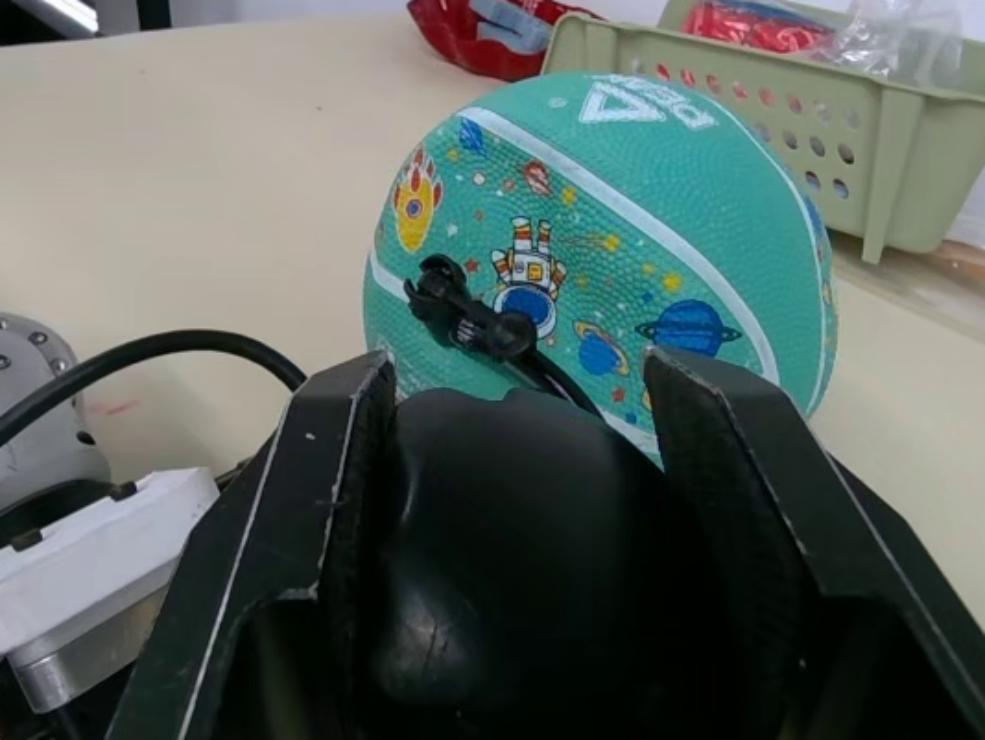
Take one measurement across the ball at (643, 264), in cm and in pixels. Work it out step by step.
Real size ≈ 15.2 cm
Opposite edges: (386, 204), (832, 309)
Size in pixels = √((832 - 386)² + (309 - 204)²) = 458 px
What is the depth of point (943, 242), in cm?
47.3
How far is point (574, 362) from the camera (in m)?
0.211
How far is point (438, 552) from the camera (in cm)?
6.8
